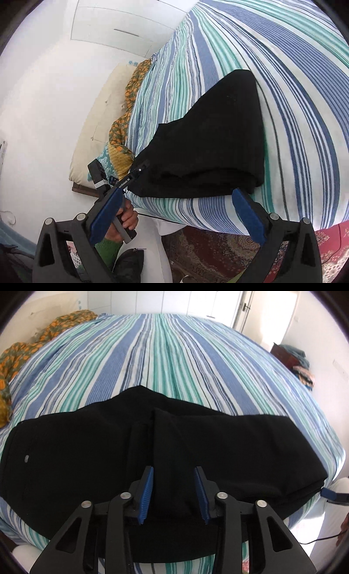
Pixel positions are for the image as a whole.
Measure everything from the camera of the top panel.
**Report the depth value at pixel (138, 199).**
Estimated at 19.3 inches.

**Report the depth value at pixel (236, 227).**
Estimated at 5.4 inches.

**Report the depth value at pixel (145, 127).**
Estimated at 29.2 inches.

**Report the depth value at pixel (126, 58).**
Estimated at 73.7 inches.

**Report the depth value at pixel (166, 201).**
Estimated at 11.4 inches.

